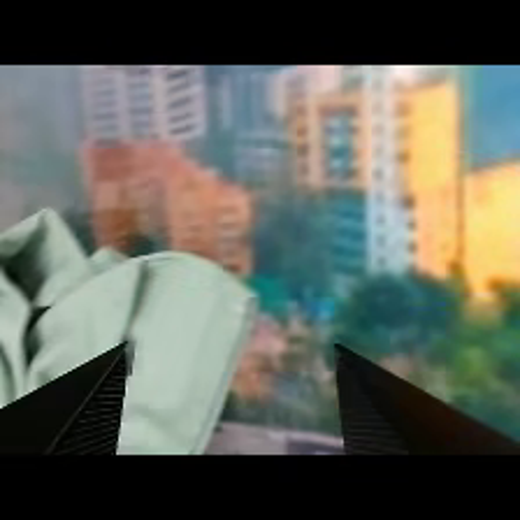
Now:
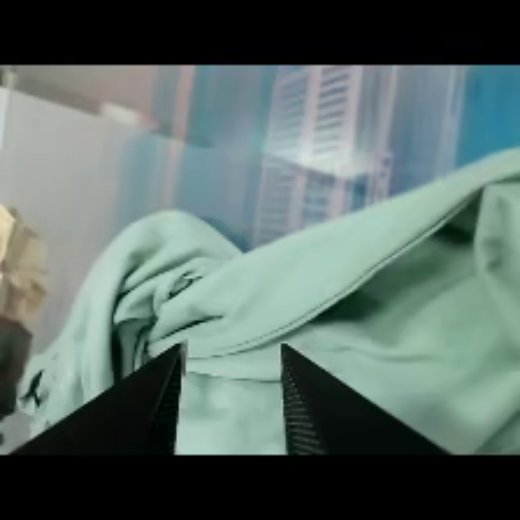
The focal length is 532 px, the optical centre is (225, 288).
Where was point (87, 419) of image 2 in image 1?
on the gripper
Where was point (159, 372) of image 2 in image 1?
on the gripper
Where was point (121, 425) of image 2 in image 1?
on the gripper
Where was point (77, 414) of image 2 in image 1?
on the gripper
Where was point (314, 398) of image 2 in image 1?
on the gripper
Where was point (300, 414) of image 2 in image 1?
on the gripper
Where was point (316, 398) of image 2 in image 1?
on the gripper
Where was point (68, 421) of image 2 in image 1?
on the gripper
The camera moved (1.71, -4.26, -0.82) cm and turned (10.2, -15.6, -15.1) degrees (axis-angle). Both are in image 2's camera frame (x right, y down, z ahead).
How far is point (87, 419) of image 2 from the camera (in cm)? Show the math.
Same point in image 1: it moves with the camera, so can't triangulate
Depth ~ 13.6 cm
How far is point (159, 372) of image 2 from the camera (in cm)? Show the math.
Same point in image 1: it moves with the camera, so can't triangulate
Depth ~ 16.8 cm
